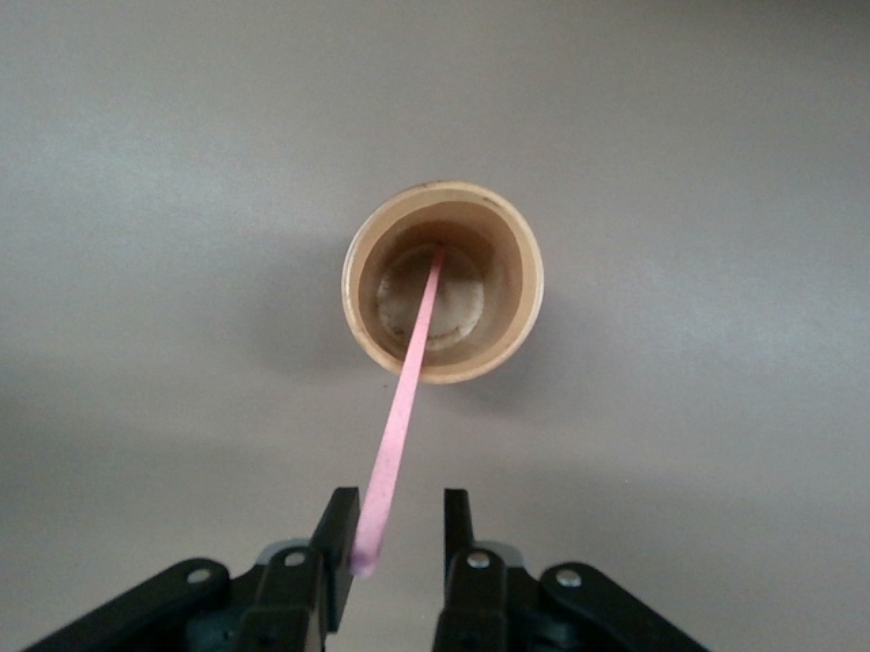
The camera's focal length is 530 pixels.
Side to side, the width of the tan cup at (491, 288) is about 3.1 in.
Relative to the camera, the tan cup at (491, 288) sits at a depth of 12.0 in.
